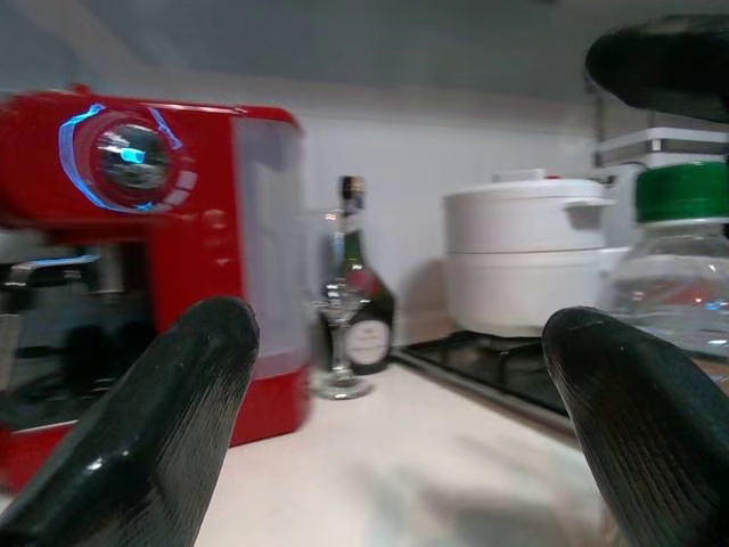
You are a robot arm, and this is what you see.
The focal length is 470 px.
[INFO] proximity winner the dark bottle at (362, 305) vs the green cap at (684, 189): green cap
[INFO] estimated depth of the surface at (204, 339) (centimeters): 7
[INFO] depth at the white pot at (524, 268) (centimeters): 50
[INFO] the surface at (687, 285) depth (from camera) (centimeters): 15
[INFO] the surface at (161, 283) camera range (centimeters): 36
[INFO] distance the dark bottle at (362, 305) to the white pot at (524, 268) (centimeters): 18
